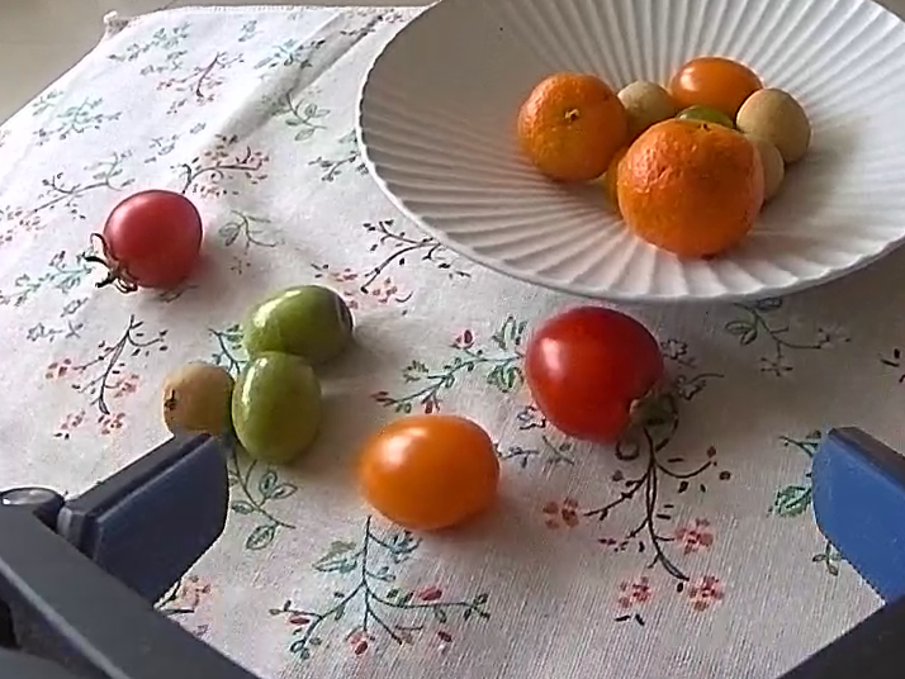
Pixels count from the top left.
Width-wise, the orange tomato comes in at 37 millimeters.
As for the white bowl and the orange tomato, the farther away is the white bowl.
